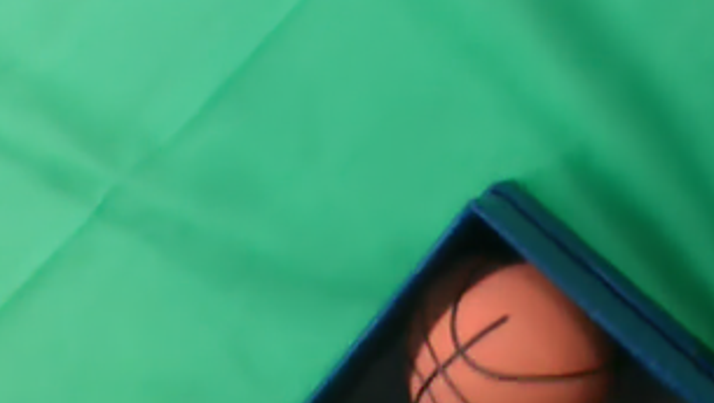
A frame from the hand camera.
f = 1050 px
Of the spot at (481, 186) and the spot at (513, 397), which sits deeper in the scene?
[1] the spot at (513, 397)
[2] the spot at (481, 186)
2
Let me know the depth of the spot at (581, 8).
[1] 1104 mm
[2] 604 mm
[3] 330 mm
3
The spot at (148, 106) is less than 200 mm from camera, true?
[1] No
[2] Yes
1
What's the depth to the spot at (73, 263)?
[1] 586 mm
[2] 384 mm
2
